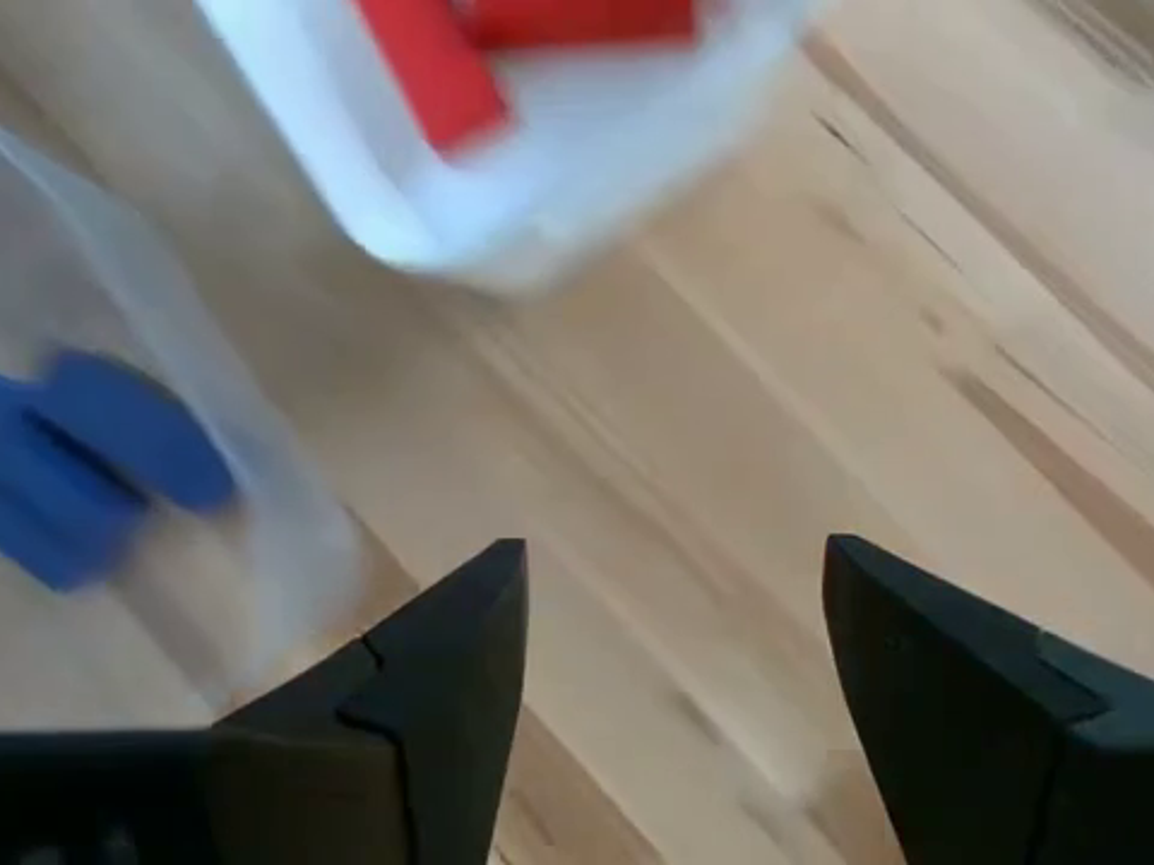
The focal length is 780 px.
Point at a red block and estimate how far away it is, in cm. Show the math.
Pixel: (438, 63)
Edge pixels: (398, 80), (469, 44)
Apparent size = sqrt((469 - 398)**2 + (80 - 44)**2) = 80 px
True size ~ 2.7 cm
Distance = focal length * true size / apparent size = 780 * 2.7 / 80 = 26.3 cm
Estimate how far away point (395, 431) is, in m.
0.28
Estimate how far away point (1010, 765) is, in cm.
6.4
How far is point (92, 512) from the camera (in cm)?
26.2
